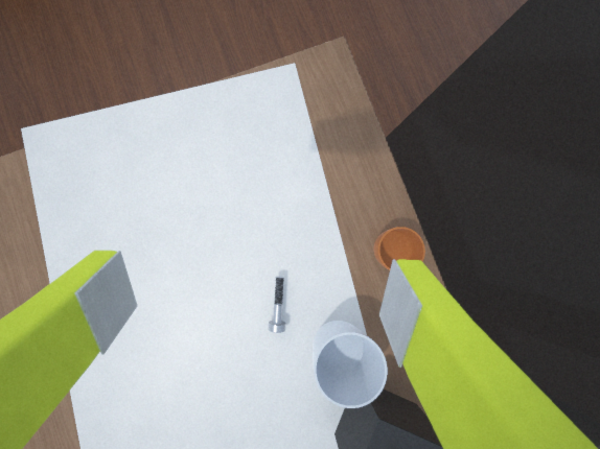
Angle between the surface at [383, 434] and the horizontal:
0 deg
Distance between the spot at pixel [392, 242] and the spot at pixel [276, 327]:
15.8 cm
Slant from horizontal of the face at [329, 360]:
0 deg
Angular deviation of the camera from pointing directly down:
5 deg
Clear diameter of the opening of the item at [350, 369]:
6.3 cm
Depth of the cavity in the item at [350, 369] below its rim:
4.9 cm
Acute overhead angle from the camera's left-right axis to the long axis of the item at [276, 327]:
87 deg
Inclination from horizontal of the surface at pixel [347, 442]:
90 deg
